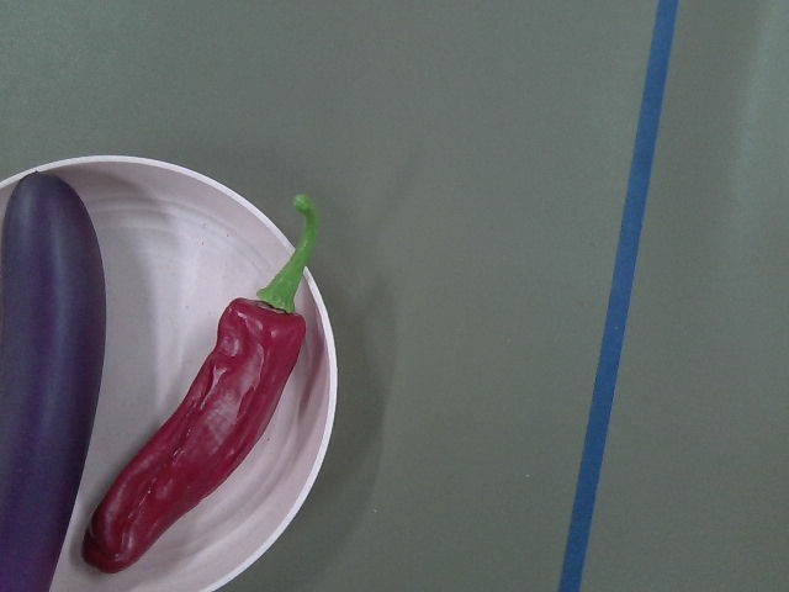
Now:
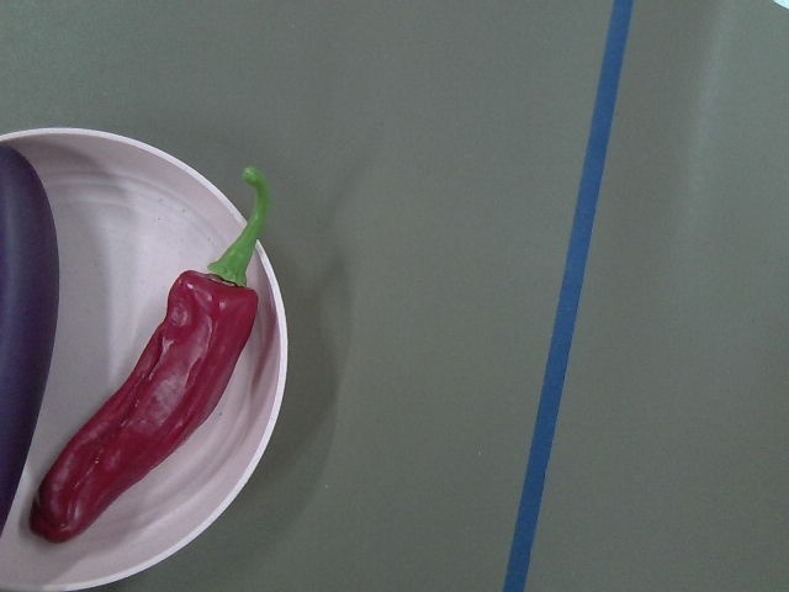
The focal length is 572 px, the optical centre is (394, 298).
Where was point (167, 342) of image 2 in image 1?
[218, 371]
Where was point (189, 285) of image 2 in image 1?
[239, 314]
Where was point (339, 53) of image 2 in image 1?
[379, 72]
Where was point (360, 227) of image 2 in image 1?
[404, 248]
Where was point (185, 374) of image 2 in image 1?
[237, 403]
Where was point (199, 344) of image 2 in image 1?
[250, 373]
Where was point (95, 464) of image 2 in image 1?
[148, 494]
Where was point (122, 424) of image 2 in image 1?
[174, 454]
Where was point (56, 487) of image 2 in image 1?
[109, 518]
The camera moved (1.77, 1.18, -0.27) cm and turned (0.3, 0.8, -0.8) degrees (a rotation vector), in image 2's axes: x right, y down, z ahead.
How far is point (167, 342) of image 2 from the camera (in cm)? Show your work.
Same point in image 1: (218, 371)
Lens distortion: small
Corrected for the turn = (218, 371) rotated by (-0.3, -0.8, 0.8) degrees = (208, 372)
Disparity in x = 208 - 167 = 41 px
Pixels from centre = 208 - 394 = -186 px
Depth = (focal length * move right - pixels from centre * move ahead) / disparity = (572 * 1.77 - (-186) * (-0.27)) / 41 = (1012.44 - 50.22) / 41 = 962.22 / 41 = 23.5 cm
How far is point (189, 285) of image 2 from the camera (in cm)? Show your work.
Same point in image 1: (239, 314)
Lens distortion: small
Corrected for the turn = (239, 314) rotated by (-0.3, -0.8, 0.8) degrees = (230, 315)
Disparity in x = 230 - 189 = 41 px
Pixels from centre = 230 - 394 = -164 px
Depth = (focal length * move right - pixels from centre * move ahead) / disparity = (572 * 1.77 - (-164) * (-0.27)) / 41 = (1012.44 - 44.28) / 41 = 968.16 / 41 = 23.6 cm
